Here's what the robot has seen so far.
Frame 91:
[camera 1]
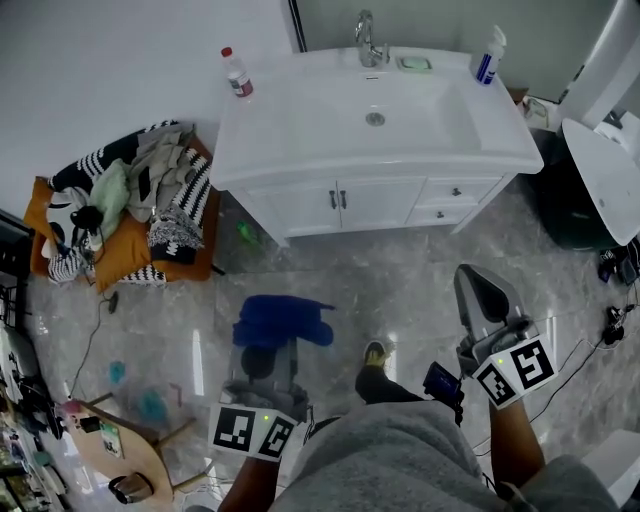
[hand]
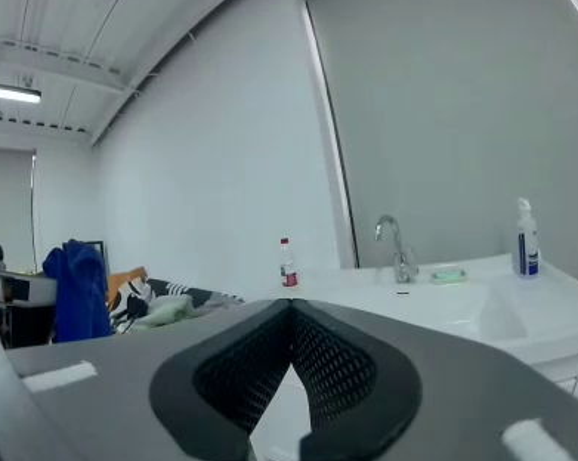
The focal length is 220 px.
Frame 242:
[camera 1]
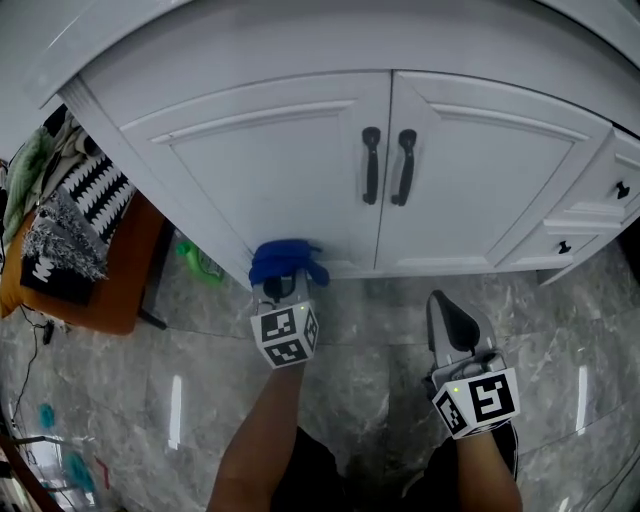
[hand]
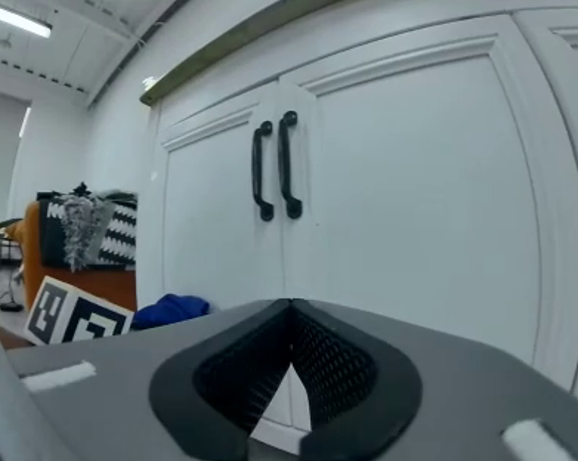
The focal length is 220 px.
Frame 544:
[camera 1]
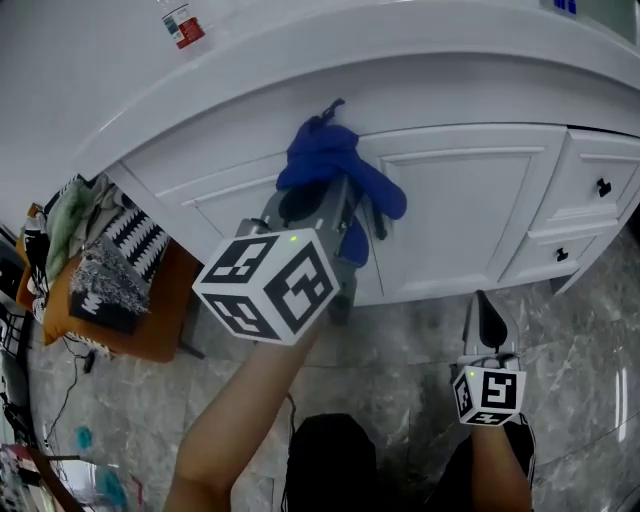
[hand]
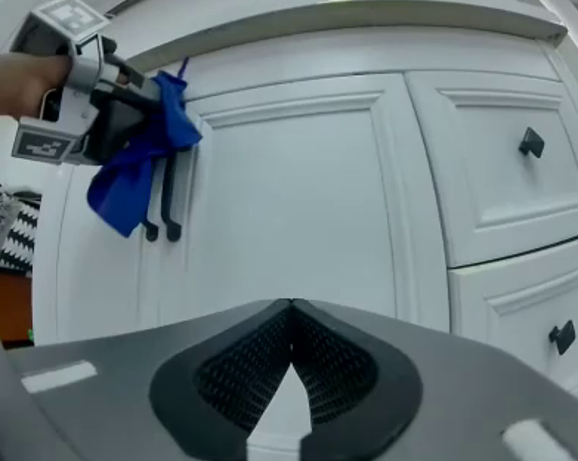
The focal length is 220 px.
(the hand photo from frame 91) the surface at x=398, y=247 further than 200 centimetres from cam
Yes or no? No.
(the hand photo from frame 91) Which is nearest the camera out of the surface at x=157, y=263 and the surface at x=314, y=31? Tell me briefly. The surface at x=314, y=31.
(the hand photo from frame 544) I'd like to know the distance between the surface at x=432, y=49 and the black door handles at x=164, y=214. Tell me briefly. Looks like 38.3 centimetres.
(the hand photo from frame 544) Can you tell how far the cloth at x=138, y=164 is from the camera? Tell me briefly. Roughly 22.0 centimetres from the viewpoint.
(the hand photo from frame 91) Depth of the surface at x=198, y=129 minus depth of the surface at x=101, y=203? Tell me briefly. Depth difference is -152.0 centimetres.
